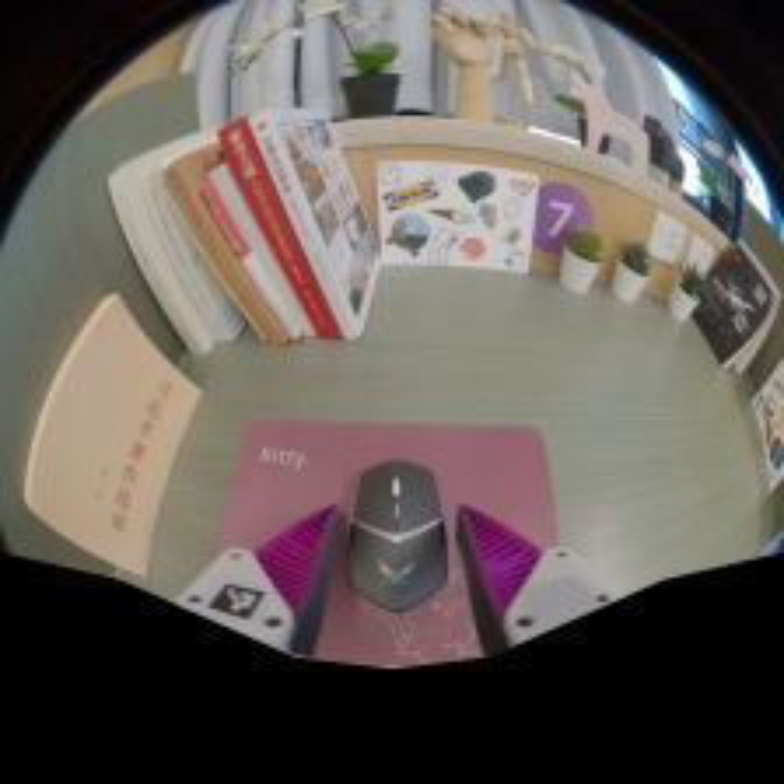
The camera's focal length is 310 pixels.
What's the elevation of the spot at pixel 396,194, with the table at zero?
It's 10.4 cm up.

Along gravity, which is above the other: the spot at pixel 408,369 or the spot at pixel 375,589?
The spot at pixel 375,589 is higher.

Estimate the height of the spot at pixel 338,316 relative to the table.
Its height is 3.3 cm.

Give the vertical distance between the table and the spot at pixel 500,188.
It's 12.0 cm up.

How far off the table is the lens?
The camera is at 22.4 cm.

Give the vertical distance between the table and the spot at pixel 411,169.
Its height is 13.8 cm.

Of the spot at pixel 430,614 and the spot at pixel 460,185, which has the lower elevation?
The spot at pixel 430,614 is lower.

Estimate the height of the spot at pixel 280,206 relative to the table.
It's 15.5 cm up.

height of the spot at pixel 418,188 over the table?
It's 11.2 cm up.

